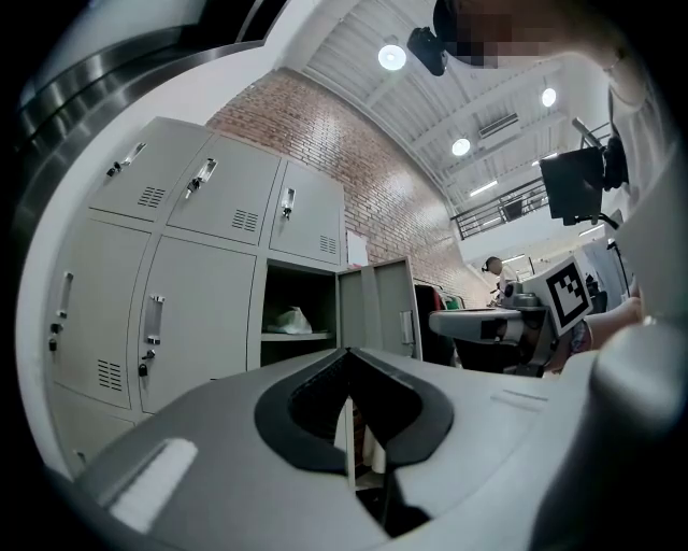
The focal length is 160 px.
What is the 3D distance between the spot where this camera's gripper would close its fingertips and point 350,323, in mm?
413

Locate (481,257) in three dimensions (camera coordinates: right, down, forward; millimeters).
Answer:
(3586, -415, 3526)

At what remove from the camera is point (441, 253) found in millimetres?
2745

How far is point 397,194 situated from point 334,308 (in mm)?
2214

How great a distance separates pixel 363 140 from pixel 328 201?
2.31m

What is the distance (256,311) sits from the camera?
0.38m

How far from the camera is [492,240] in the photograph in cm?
336.3

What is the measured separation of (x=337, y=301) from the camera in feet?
1.80

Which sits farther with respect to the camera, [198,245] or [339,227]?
[339,227]

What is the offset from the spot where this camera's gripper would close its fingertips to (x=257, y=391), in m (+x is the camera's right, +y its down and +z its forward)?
(-0.045, -0.003, -0.055)

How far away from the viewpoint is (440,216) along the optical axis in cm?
342.6

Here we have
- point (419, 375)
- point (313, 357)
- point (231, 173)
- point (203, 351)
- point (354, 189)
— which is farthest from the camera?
point (354, 189)

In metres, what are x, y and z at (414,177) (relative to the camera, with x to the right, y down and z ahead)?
(1.497, -2.077, 3.034)

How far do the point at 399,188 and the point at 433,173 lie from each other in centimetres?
266.1

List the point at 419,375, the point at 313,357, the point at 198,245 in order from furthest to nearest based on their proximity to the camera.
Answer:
the point at 198,245 → the point at 313,357 → the point at 419,375

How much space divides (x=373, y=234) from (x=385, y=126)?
3229 mm

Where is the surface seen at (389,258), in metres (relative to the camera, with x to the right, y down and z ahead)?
(0.451, -0.147, 1.590)

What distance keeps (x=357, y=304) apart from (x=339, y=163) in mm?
1613

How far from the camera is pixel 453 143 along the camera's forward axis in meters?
3.00

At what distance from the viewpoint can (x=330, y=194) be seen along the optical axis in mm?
675

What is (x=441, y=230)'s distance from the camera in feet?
10.33

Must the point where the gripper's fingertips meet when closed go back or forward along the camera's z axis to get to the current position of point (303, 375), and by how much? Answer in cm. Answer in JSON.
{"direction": "back", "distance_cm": 3.8}

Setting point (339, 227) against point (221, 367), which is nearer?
point (221, 367)

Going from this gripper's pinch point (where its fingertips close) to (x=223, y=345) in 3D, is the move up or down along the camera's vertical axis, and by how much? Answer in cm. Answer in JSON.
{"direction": "down", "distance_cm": 11.5}

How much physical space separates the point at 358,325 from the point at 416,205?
2.77m

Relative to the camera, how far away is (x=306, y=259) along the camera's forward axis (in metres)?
0.52

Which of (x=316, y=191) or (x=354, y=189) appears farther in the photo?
(x=354, y=189)
